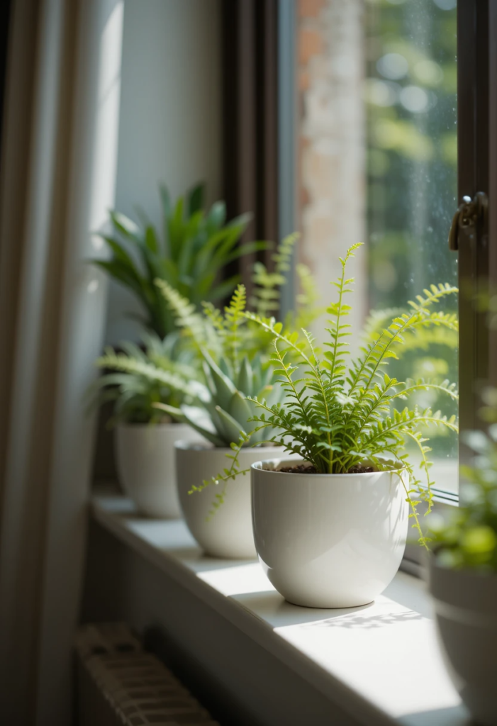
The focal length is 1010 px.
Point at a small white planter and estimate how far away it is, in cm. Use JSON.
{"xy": [329, 534], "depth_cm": 88.3}
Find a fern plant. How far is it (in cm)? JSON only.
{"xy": [353, 395], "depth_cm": 92.6}
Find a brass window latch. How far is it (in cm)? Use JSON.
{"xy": [468, 218], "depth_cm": 99.6}
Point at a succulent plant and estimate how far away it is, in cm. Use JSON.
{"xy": [224, 373], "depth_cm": 116.0}
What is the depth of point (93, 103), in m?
1.445
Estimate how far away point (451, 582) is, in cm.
70.8
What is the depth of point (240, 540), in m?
1.103
